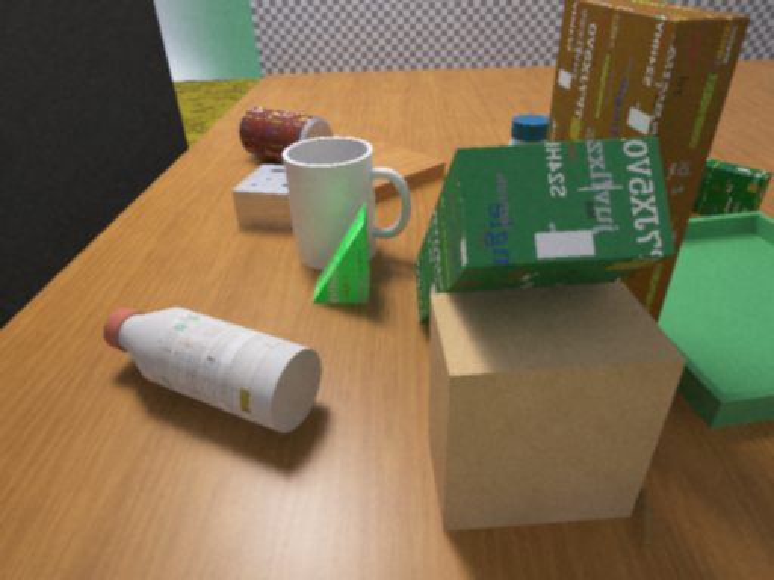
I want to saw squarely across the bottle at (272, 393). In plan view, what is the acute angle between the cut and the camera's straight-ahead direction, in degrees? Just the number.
27
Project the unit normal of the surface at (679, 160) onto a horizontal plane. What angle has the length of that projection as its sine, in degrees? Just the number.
90
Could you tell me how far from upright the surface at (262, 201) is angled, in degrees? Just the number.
0
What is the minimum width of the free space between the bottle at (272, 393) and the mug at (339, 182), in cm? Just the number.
14
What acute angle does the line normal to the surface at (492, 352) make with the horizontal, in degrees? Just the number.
90
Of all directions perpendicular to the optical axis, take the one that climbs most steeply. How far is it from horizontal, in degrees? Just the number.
57
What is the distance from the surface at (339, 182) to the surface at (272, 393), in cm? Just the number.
21
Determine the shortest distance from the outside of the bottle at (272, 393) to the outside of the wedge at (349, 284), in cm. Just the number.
9
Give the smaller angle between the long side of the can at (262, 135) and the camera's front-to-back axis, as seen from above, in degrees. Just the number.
54
